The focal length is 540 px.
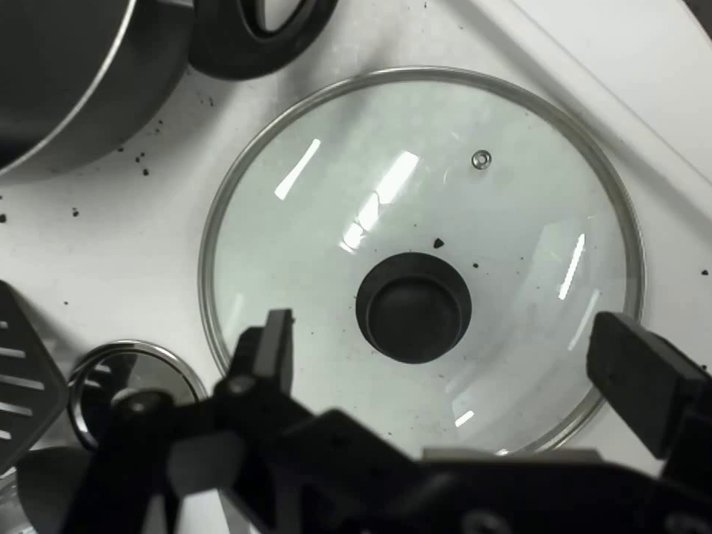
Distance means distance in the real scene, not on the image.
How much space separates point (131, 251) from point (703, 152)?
328mm

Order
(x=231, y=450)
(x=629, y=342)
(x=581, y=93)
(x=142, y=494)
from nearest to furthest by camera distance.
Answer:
(x=142, y=494) → (x=231, y=450) → (x=629, y=342) → (x=581, y=93)

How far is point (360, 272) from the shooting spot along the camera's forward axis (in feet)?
1.064

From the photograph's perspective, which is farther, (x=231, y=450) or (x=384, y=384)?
(x=384, y=384)

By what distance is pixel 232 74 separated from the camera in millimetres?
221

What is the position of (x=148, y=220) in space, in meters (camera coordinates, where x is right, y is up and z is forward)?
(-0.126, 0.028, 0.327)

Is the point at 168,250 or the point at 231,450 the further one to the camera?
the point at 168,250

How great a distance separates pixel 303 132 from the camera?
0.309m

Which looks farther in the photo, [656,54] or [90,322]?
[90,322]

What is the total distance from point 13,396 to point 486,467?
0.324 metres

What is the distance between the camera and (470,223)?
12.31 inches

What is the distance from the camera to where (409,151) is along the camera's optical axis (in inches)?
12.08

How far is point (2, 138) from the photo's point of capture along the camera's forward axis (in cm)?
33.1

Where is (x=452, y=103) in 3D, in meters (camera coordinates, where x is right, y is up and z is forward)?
(0.052, 0.089, 0.300)

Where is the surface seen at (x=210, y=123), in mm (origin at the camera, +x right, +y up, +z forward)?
(-84, 83, 311)

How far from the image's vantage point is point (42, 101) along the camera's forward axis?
0.331 metres

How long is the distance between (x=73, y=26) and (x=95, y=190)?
0.098 meters

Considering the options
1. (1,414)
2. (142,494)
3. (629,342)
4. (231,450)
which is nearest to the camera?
(142,494)

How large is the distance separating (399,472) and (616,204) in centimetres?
26.3

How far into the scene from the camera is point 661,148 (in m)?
0.284

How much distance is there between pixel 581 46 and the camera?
0.955 feet

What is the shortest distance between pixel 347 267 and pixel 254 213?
0.210ft

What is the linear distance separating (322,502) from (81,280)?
29.6 centimetres
